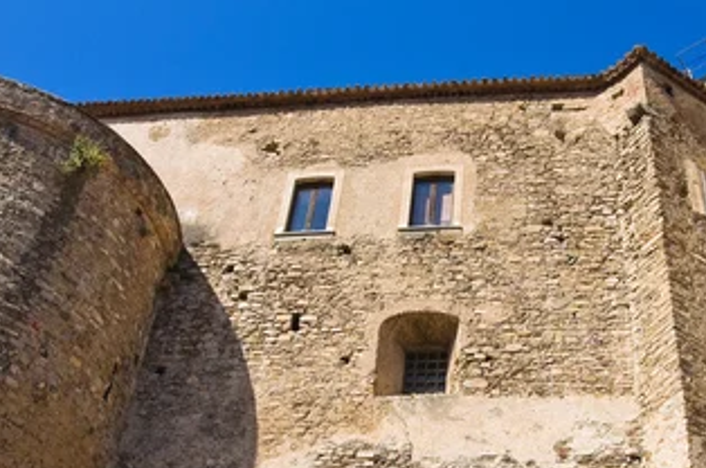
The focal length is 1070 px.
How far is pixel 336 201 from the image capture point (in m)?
15.8

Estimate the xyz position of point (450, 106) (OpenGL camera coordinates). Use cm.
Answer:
(155, 199, -1696)

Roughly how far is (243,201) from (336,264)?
2.07 m

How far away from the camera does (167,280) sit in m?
15.1

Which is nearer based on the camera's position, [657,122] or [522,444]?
[522,444]

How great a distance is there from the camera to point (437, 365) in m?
14.0

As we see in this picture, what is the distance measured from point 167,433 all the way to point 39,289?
7.78 ft

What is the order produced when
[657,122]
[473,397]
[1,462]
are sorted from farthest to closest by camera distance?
[657,122], [473,397], [1,462]

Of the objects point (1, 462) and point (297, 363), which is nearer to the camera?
point (1, 462)

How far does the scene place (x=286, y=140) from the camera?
55.8 ft

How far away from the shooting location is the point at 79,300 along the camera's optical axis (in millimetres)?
12634

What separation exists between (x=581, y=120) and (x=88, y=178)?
7339 mm

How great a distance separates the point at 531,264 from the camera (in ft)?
47.0

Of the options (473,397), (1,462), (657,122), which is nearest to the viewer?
(1,462)

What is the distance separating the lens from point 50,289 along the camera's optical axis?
40.1ft

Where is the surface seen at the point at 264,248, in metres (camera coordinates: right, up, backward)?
(-1.24, -0.22, -15.32)

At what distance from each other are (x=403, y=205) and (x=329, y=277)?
164cm

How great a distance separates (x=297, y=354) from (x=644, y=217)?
4919mm

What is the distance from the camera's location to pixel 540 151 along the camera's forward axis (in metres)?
16.0

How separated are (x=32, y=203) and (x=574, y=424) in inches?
264

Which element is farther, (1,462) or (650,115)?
(650,115)

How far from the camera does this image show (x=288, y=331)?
1410 centimetres

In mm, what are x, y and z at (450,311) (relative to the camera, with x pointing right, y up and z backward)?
(1269, -1005, -13806)
